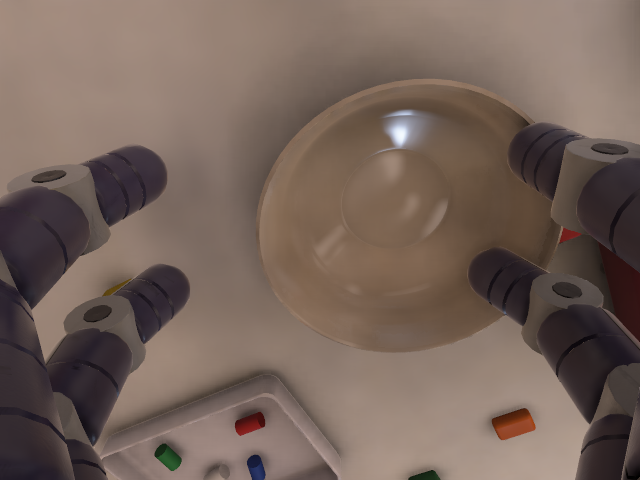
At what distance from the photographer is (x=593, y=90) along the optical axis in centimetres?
23.3

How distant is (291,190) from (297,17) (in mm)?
84

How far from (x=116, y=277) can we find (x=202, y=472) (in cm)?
20.3

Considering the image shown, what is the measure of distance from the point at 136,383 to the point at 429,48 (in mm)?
302

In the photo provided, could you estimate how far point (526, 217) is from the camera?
0.765ft

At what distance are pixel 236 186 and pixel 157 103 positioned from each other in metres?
0.060

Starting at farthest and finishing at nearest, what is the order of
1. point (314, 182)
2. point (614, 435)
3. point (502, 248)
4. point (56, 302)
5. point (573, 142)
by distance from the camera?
point (56, 302) > point (314, 182) > point (502, 248) > point (573, 142) > point (614, 435)

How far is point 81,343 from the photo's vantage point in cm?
16.3

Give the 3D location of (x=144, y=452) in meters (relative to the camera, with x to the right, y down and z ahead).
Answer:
(-0.146, 0.177, 0.369)

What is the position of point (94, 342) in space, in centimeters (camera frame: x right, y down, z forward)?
(-8.4, 3.8, 16.5)

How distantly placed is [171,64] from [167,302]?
0.393 ft

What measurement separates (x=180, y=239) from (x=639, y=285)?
0.262 meters

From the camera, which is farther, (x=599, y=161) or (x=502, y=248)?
(x=502, y=248)

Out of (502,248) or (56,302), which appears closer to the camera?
(502,248)

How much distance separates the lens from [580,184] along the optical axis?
5.69 inches

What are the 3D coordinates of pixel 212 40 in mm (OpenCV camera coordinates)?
(-53, -99, 220)

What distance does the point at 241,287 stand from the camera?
292mm

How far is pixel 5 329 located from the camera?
0.086m

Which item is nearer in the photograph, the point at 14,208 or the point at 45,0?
the point at 14,208

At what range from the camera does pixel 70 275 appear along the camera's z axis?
28.6 cm

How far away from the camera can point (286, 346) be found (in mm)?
318

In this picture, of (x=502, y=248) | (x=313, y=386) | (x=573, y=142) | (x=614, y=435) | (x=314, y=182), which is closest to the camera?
(x=614, y=435)

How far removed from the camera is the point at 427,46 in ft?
0.728
